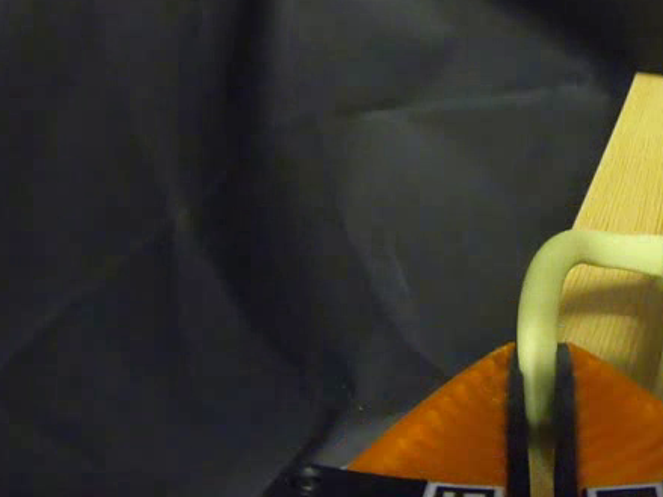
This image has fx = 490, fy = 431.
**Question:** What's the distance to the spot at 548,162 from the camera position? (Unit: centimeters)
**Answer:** approximately 60.2 cm

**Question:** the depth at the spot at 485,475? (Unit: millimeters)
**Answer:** approximately 87 mm

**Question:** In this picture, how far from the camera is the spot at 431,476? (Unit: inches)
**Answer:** approximately 3.5 in

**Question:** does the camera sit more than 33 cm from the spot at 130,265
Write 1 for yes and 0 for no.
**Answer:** 1

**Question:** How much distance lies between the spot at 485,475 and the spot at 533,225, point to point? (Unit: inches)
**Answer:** approximately 25.4 in

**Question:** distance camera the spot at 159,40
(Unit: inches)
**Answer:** approximately 17.0 in

